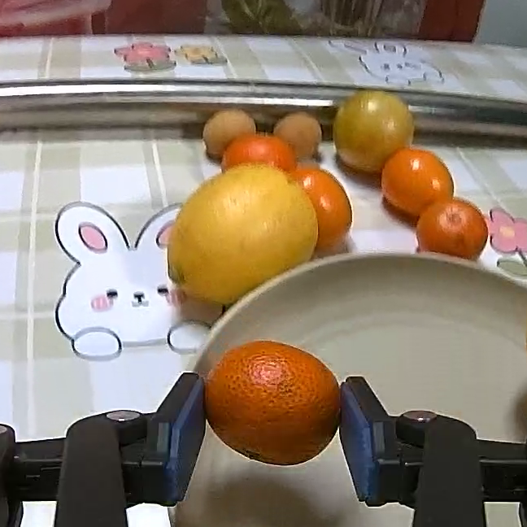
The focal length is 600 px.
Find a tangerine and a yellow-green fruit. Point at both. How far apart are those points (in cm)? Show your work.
Tangerine: at (413, 180), depth ~ 29.4 cm
Yellow-green fruit: at (246, 224), depth ~ 22.3 cm
Offset across the image ~ 8.4 cm
Depth offset = 29.4 - 22.3 = 7.1 cm
Straight-line distance = sqrt(offset across the image**2 + depth offset**2) = sqrt(8.4**2 + 7.1**2) = 11.0 cm
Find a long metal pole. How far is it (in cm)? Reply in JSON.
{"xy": [52, 103], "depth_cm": 30.9}
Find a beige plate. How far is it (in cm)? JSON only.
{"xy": [432, 331], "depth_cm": 24.1}
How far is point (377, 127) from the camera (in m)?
0.311
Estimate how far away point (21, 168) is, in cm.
29.2
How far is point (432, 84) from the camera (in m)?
0.446
